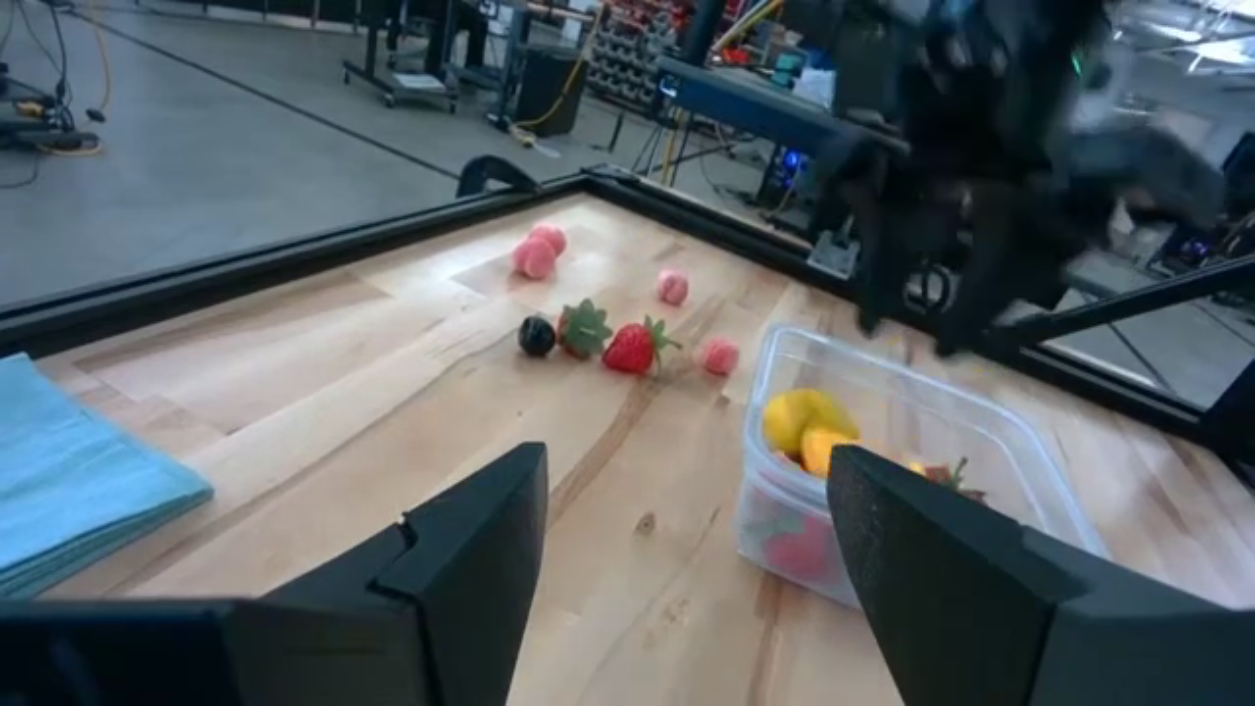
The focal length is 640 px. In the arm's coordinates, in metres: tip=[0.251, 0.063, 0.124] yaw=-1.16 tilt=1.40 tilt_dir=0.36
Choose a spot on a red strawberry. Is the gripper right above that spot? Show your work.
Red strawberry: at (628, 352)
Spot straight below the gripper: below the picture
Error right in the picture ≈ 0.026 m
Error up in the picture ≈ 0.307 m
Picture right, in the arm's axes = (cos(yaw), sin(yaw)) = (cos(-1.16), sin(-1.16)) = (0.399, -0.917)
Picture up, in the arm's axes = (-sin(yaw), cos(yaw)) = (0.917, 0.399)
Move = error right * picture right + error up * picture up = 0.026 * (0.399, -0.917) + 0.307 * (0.917, 0.399) = (0.292, 0.099) m
Target = tip + move = (0.251, 0.063) + (0.292, 0.099) = (0.543, 0.162) m
Length of the move = sqrt(0.292^2 + 0.099^2) = 0.308 m
Lined up (within 0.02 m)? 0.308 >= 0.02, so no
